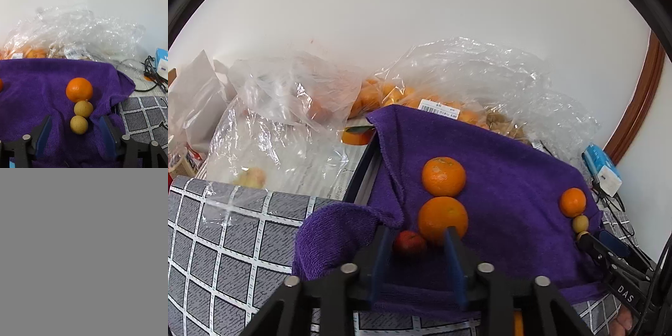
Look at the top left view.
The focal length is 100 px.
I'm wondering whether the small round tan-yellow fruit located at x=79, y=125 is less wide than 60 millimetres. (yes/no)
Yes
